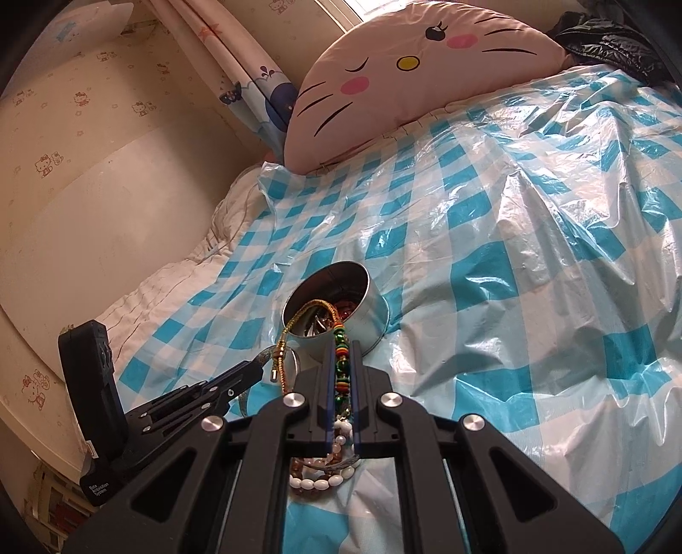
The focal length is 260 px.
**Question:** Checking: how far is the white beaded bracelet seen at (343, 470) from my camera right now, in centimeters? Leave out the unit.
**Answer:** 14.4

